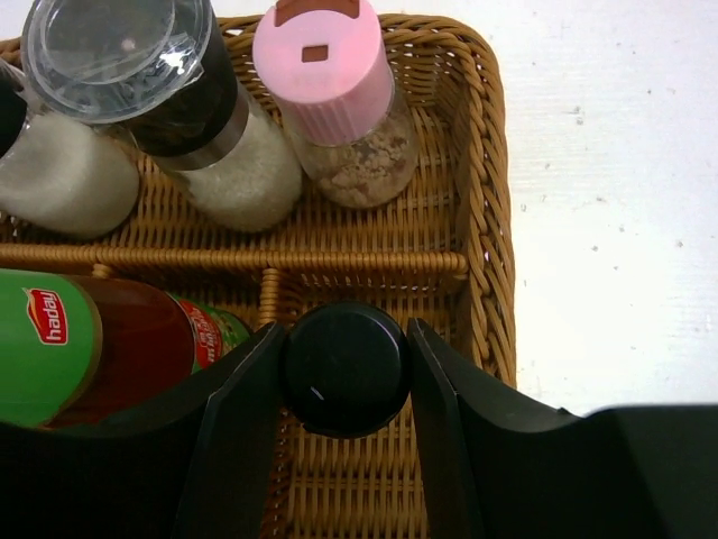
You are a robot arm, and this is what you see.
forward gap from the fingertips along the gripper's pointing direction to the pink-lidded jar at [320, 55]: 7.4 cm
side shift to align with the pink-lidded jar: 0.9 cm to the left
